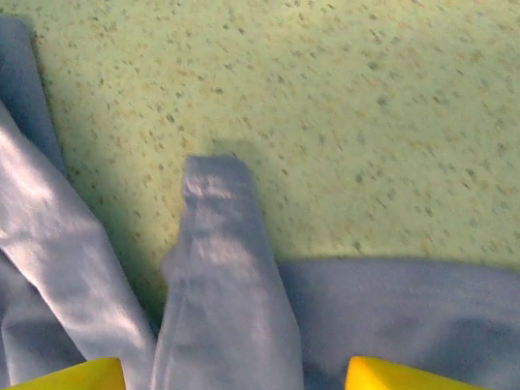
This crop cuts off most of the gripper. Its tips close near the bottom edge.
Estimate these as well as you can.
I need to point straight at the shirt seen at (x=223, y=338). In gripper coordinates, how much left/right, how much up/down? 0.4 centimeters to the left; 3.6 centimeters down
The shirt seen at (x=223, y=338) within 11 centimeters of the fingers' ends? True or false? true
